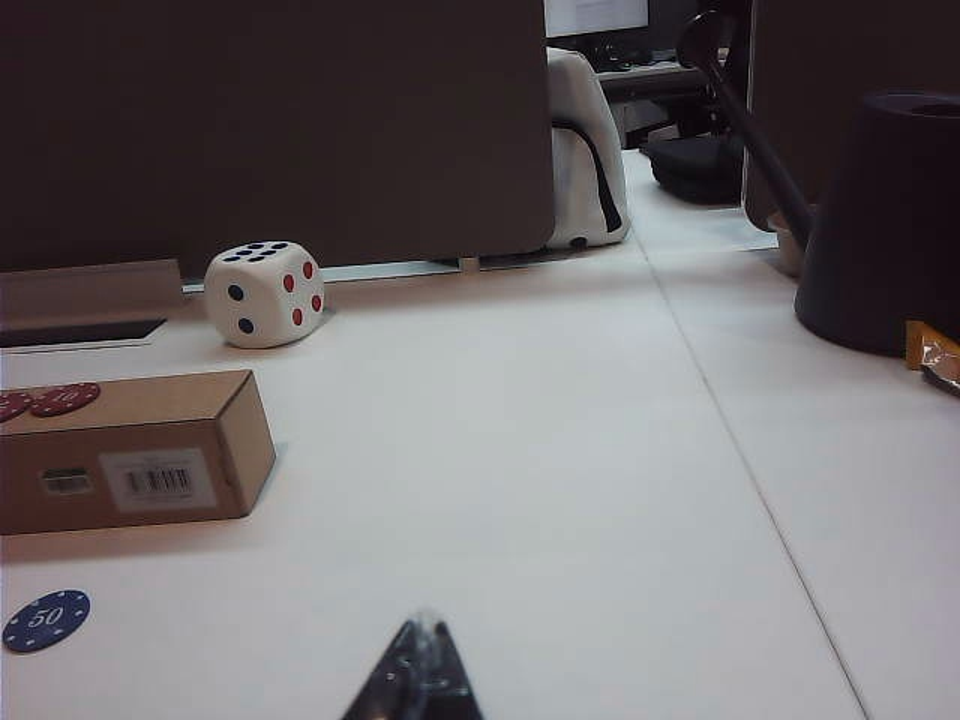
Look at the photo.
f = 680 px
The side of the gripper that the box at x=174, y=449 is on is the left.
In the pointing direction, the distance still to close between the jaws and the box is 23.6 centimetres.
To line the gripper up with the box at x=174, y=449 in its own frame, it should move 17.2 centimetres left and 16.3 centimetres down.
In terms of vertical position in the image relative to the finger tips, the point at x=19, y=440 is further up.
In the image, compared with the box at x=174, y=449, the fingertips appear lower.
